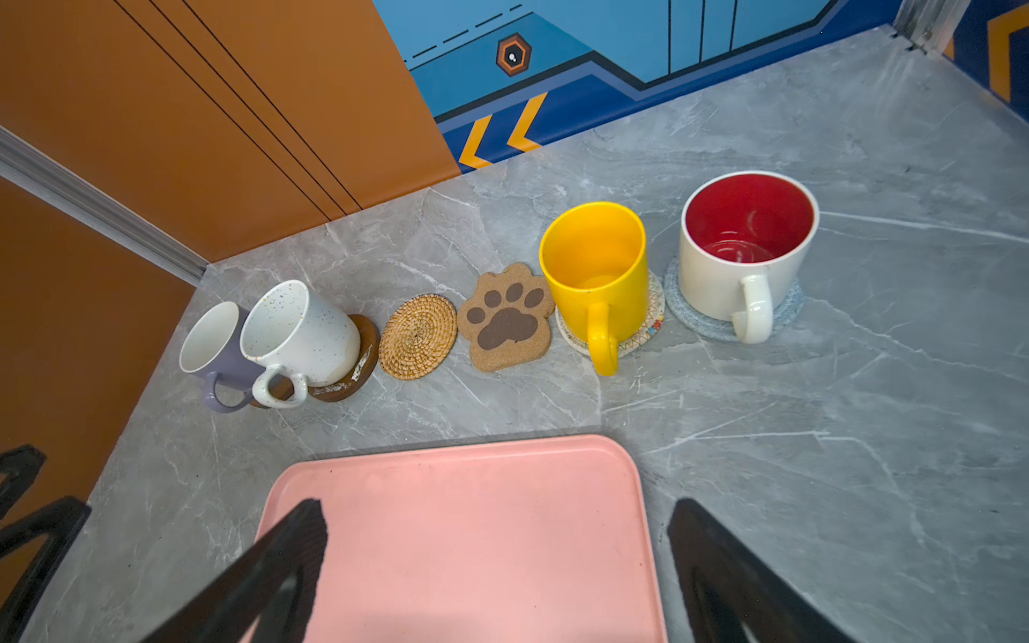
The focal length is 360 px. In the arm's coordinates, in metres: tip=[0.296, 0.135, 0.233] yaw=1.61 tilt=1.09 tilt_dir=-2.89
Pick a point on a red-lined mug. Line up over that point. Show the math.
Red-lined mug: pixel (748, 222)
Going straight down, the gripper lands at: (610, 545)
Gap right in the image ≈ 0.155 m
Gap up in the image ≈ 0.214 m
Image right, in the arm's axes = (cos(yaw), sin(yaw)) = (cos(1.61), sin(1.61)) = (-0.039, 0.999)
Image up, in the arm's axes = (-sin(yaw), cos(yaw)) = (-0.999, -0.039)
Move = gap right × image right + gap up × image up = 0.155 × (-0.039, 0.999) + 0.214 × (-0.999, -0.039) = (-0.220, 0.146) m
Target = tip + move = (0.296, 0.135) + (-0.220, 0.146) = (0.076, 0.281) m
Length of the move = √((-0.220)² + 0.146²) = 0.264 m
Lined up already (within 0.02 m)? 0.264 ≥ 0.02, so no
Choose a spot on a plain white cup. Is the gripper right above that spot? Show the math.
Plain white cup: pixel (298, 336)
Going straight down, the gripper lands at: (610, 545)
Gap right in the image ≈ -0.264 m
Gap up in the image ≈ 0.169 m
Image right, in the arm's axes = (cos(yaw), sin(yaw)) = (cos(1.61), sin(1.61)) = (-0.039, 0.999)
Image up, in the arm's axes = (-sin(yaw), cos(yaw)) = (-0.999, -0.039)
Move = gap right × image right + gap up × image up = -0.264 × (-0.039, 0.999) + 0.169 × (-0.999, -0.039) = (-0.159, -0.270) m
Target = tip + move = (0.296, 0.135) + (-0.159, -0.270) = (0.137, -0.135) m
Length of the move = √((-0.159)² + (-0.270)²) = 0.313 m
Lined up (within 0.02 m)? 0.313 ≥ 0.02, so no
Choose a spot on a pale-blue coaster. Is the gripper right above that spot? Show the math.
Pale-blue coaster: pixel (709, 327)
Going straight down, the gripper lands at: (610, 545)
Gap right in the image ≈ 0.109 m
Gap up in the image ≈ 0.150 m
Image right, in the arm's axes = (cos(yaw), sin(yaw)) = (cos(1.61), sin(1.61)) = (-0.039, 0.999)
Image up, in the arm's axes = (-sin(yaw), cos(yaw)) = (-0.999, -0.039)
Move = gap right × image right + gap up × image up = 0.109 × (-0.039, 0.999) + 0.150 × (-0.999, -0.039) = (-0.154, 0.103) m
Target = tip + move = (0.296, 0.135) + (-0.154, 0.103) = (0.142, 0.238) m
Length of the move = √((-0.154)² + 0.103²) = 0.185 m
Lined up (within 0.02 m)? 0.185 ≥ 0.02, so no
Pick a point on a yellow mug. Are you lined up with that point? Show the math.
Yellow mug: pixel (595, 242)
Going straight down, the gripper lands at: (610, 545)
Gap right in the image ≈ 0.030 m (measured parallel to the ground, though from here the point appears left of the landing spot)
Gap up in the image ≈ 0.215 m
Image right, in the arm's axes = (cos(yaw), sin(yaw)) = (cos(1.61), sin(1.61)) = (-0.039, 0.999)
Image up, in the arm's axes = (-sin(yaw), cos(yaw)) = (-0.999, -0.039)
Move = gap right × image right + gap up × image up = 0.030 × (-0.039, 0.999) + 0.215 × (-0.999, -0.039) = (-0.216, 0.022) m
Target = tip + move = (0.296, 0.135) + (-0.216, 0.022) = (0.080, 0.157) m
Length of the move = √((-0.216)² + 0.022²) = 0.217 m
Lined up (within 0.02 m)? 0.217 ≥ 0.02, so no
